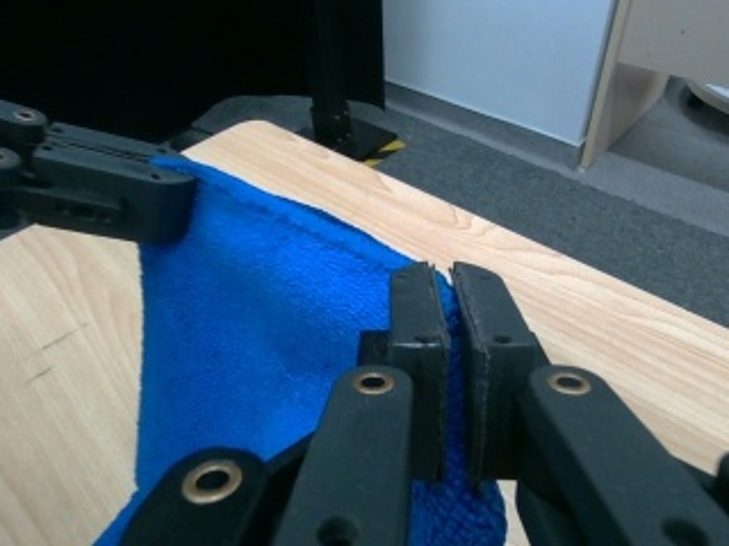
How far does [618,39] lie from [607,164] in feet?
1.199

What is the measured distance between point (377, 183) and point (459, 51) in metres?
1.259

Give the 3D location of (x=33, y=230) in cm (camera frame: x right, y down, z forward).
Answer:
(-28.1, -3.6, 43.9)

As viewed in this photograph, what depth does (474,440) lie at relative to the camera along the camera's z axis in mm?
76

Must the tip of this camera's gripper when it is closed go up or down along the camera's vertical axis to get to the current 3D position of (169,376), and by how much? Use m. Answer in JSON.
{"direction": "down", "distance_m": 0.026}

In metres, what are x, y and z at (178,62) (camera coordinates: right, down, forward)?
(-0.483, -0.553, 1.326)

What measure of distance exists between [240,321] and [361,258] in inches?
1.71

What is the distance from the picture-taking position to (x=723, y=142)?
1.440m

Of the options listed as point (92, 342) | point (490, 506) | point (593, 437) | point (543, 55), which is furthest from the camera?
point (543, 55)

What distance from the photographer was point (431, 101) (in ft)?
5.516

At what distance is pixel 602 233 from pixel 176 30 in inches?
46.93

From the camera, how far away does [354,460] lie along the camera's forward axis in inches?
2.13

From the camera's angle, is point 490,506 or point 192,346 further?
point 192,346

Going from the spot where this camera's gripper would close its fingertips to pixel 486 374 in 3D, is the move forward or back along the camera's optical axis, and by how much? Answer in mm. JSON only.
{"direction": "back", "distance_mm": 37}

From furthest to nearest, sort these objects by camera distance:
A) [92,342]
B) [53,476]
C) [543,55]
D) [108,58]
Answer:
[543,55], [108,58], [92,342], [53,476]

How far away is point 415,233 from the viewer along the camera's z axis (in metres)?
0.391

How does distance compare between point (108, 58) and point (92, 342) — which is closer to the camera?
point (92, 342)

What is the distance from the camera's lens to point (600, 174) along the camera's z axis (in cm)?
139.1

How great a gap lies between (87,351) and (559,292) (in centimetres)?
31.8

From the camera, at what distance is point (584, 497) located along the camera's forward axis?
0.162 ft

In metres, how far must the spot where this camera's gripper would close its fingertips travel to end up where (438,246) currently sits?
0.271

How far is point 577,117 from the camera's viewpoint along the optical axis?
134.2cm

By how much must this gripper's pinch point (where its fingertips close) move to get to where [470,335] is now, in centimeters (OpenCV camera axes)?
(0.1, 0.4, -3.2)

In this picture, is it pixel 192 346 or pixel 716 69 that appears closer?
pixel 192 346

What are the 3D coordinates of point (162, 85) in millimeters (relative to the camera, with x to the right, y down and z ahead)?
(-524, -492, 1327)

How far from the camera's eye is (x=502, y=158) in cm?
149.5

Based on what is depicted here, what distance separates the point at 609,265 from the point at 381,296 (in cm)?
116.4
